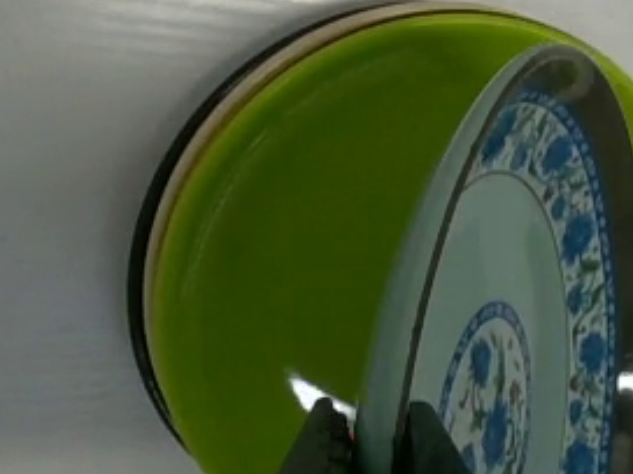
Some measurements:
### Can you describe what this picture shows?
A dark gripper is at the edge of a tilted dish with blue floral decoration, over a green plate stacked on other dishes on a white surface.

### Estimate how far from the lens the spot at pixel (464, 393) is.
18.0 cm

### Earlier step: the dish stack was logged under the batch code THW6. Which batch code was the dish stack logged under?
The dish stack was logged under batch code THW6.

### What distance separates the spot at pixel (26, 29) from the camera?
22.1 cm

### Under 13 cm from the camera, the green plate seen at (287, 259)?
no

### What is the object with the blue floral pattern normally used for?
Serving or holding food

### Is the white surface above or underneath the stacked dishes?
Underneath

